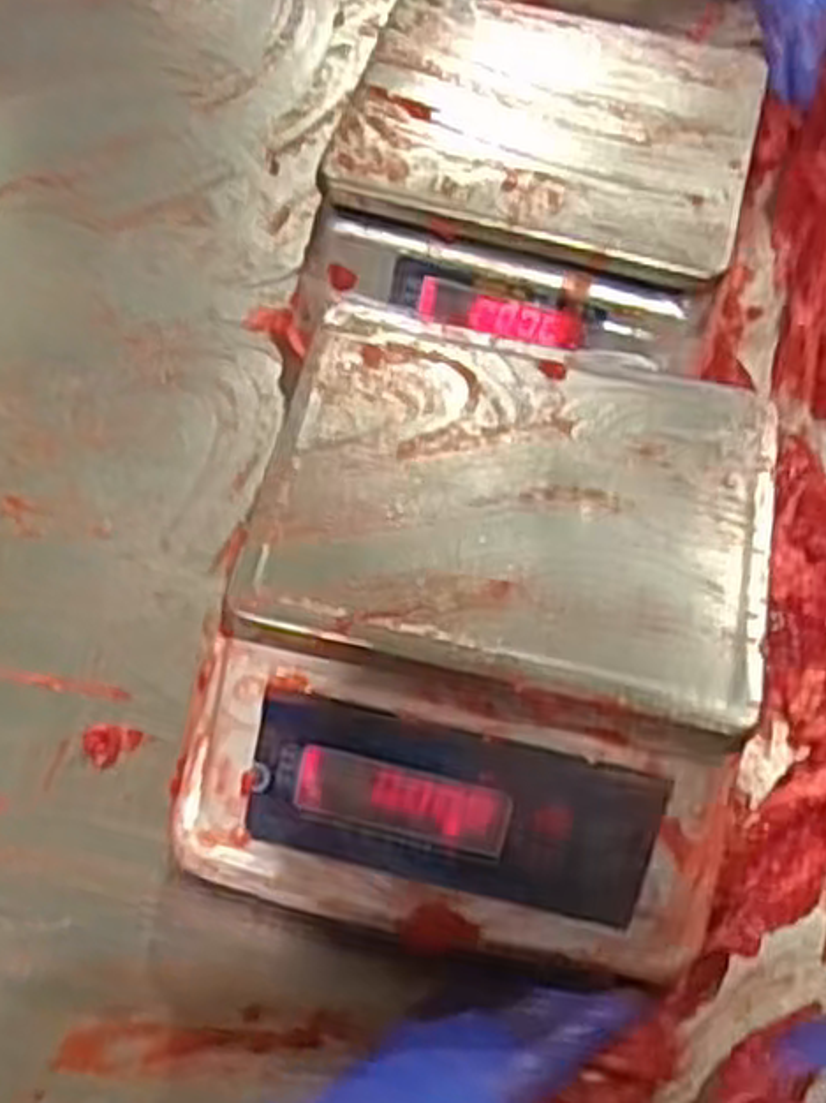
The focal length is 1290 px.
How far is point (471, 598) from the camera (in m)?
0.499
